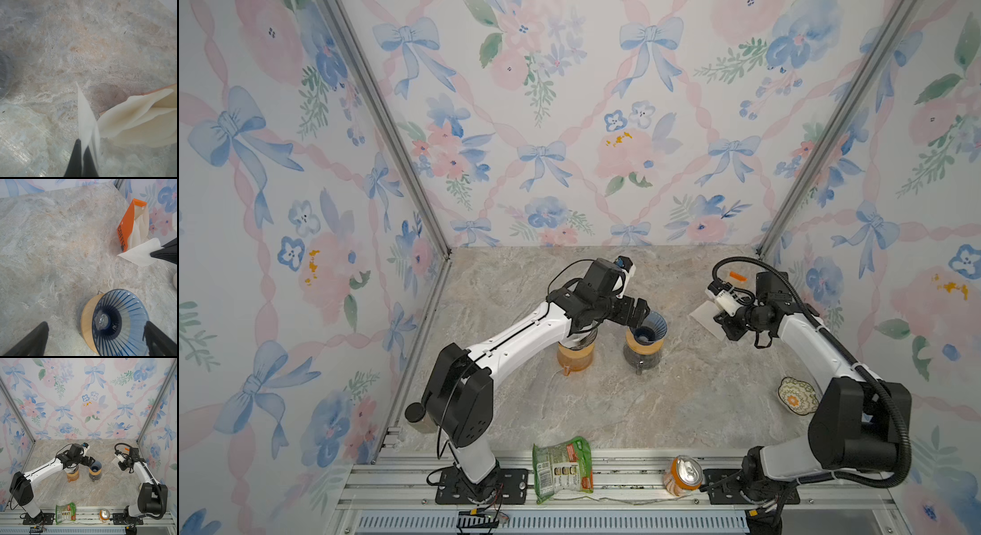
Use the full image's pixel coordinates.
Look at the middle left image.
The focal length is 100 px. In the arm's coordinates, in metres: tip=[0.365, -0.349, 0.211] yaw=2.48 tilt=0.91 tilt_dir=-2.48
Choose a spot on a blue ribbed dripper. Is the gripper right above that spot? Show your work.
Blue ribbed dripper: at (119, 317)
Going straight down, the gripper lands at: (80, 321)
Error right in the image: about 0.076 m
Error up in the image: about 0.006 m
Image right, in the arm's axes = (cos(yaw), sin(yaw)) = (cos(2.48), sin(2.48)) = (-0.789, 0.614)
Image up, in the arm's axes = (-sin(yaw), cos(yaw)) = (-0.614, -0.789)
Move = error right * image right + error up * image up = 0.076 * (-0.789, 0.614) + 0.006 * (-0.614, -0.789) = (-0.064, 0.042) m
Target = tip + move = (0.365, -0.349) + (-0.064, 0.042) = (0.301, -0.307) m
Distance to move = sqrt((-0.064)^2 + 0.042^2) = 0.077 m
Lined up (within 0.02 m)? 0.077 >= 0.02, so no
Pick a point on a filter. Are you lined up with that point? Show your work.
Filter: at (136, 253)
Going straight down, the gripper lands at: (80, 321)
Error right in the image: about 0.156 m
Error up in the image: about 0.162 m
Image right, in the arm's axes = (cos(yaw), sin(yaw)) = (cos(2.48), sin(2.48)) = (-0.789, 0.614)
Image up, in the arm's axes = (-sin(yaw), cos(yaw)) = (-0.614, -0.789)
Move = error right * image right + error up * image up = 0.156 * (-0.789, 0.614) + 0.162 * (-0.614, -0.789) = (-0.223, -0.032) m
Target = tip + move = (0.365, -0.349) + (-0.223, -0.032) = (0.142, -0.381) m
Distance to move = sqrt((-0.223)^2 + (-0.032)^2) = 0.225 m
Lined up (within 0.02 m)? 0.225 >= 0.02, so no
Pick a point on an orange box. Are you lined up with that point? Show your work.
Orange box: at (126, 228)
Going straight down, the gripper lands at: (80, 321)
Error right in the image: about 0.160 m
Error up in the image: about 0.287 m
Image right, in the arm's axes = (cos(yaw), sin(yaw)) = (cos(2.48), sin(2.48)) = (-0.789, 0.614)
Image up, in the arm's axes = (-sin(yaw), cos(yaw)) = (-0.614, -0.789)
Move = error right * image right + error up * image up = 0.160 * (-0.789, 0.614) + 0.287 * (-0.614, -0.789) = (-0.302, -0.128) m
Target = tip + move = (0.365, -0.349) + (-0.302, -0.128) = (0.063, -0.477) m
Distance to move = sqrt((-0.302)^2 + (-0.128)^2) = 0.328 m
Lined up (within 0.02 m)? 0.328 >= 0.02, so no
